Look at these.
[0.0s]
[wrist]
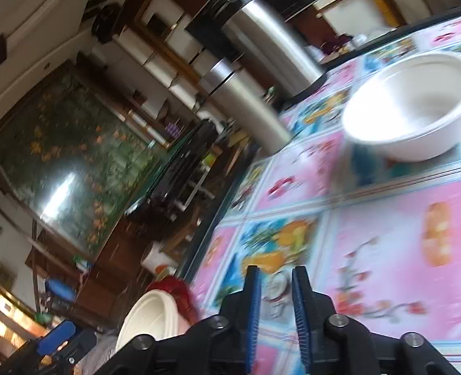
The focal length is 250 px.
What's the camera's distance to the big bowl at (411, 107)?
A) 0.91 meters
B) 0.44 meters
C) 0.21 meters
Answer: C
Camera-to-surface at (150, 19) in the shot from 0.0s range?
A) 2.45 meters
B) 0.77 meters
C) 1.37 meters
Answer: A
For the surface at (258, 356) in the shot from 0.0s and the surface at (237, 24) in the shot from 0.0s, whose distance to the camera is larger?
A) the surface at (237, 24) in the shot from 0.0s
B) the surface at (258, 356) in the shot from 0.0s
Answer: A
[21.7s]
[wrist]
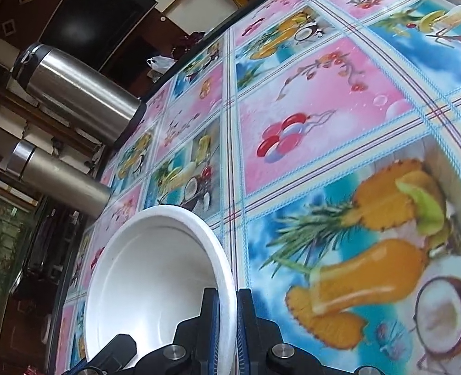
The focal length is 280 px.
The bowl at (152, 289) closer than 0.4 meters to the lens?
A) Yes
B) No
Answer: A
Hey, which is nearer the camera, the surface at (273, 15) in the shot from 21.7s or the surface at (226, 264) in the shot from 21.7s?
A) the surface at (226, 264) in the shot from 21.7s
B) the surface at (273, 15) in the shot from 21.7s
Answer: A
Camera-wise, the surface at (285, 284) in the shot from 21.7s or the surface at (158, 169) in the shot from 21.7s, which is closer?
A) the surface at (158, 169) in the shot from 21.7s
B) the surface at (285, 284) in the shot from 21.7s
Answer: B
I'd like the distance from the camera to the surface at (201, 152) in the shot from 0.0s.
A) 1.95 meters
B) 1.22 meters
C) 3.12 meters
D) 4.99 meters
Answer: A
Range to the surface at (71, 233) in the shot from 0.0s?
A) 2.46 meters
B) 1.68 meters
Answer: A
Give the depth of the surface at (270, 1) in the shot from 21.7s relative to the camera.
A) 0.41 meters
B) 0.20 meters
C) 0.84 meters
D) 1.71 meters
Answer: A
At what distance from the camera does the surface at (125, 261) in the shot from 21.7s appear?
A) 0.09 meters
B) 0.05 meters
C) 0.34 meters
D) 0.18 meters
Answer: D
